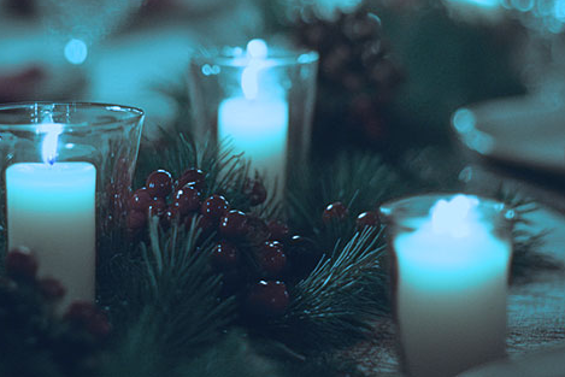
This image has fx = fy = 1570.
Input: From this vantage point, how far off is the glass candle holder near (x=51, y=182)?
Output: It's about 81.2 cm away.
